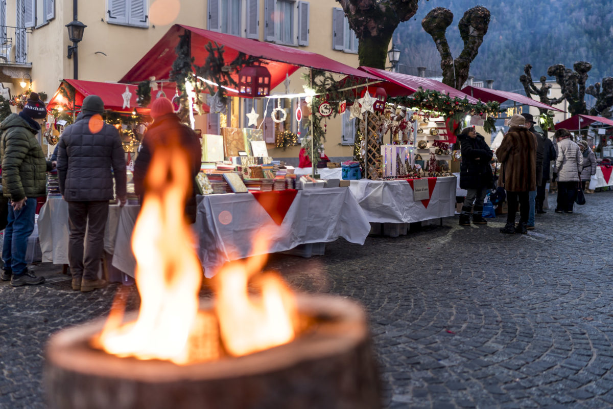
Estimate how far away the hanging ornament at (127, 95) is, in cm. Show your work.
Edge pixels: (126, 86), (127, 108)
True size: about 36.5 cm
Size in the image = sqrt((127 - 126)^2 + (108 - 86)^2) = 22 px
Focal length: about 590 px
Depth = focal length * true size / size in the image = 590 * 36.5 / 22 = 978.9 cm
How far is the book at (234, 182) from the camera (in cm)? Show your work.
Edge pixels: (223, 173), (247, 191)
True size: about 33.3 cm
Size in the image = sqrt((247 - 223)^2 + (191 - 173)^2) = 30 px
Depth = focal length * true size / size in the image = 590 * 33.3 / 30 = 654.9 cm
